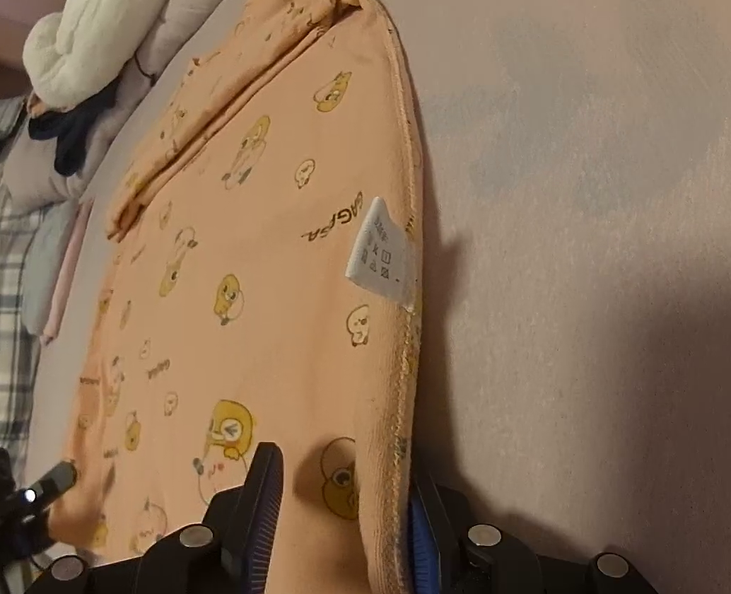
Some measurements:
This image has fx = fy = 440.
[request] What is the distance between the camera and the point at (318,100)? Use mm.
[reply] around 192 millimetres
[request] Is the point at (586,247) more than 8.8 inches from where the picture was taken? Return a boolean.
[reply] false
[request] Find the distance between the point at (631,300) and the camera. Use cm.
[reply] around 8.1 centimetres
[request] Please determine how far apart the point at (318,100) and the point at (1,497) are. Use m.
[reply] around 0.396 metres
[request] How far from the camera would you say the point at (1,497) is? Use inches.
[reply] around 9.7 inches
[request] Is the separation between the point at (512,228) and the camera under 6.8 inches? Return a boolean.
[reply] true
